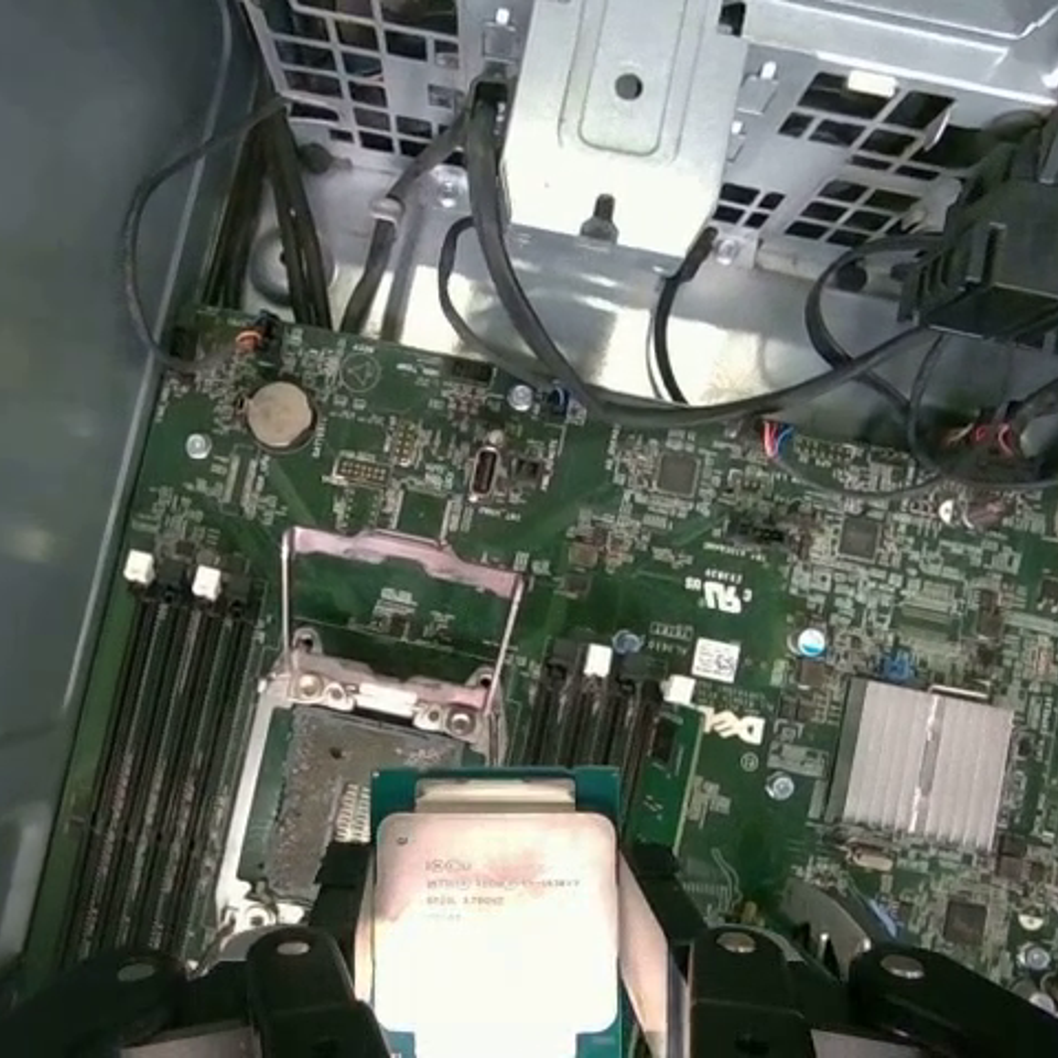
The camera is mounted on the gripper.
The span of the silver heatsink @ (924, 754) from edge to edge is 1.8in.
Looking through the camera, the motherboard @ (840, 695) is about 10.3in away.
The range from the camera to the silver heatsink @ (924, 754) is 9.9in.
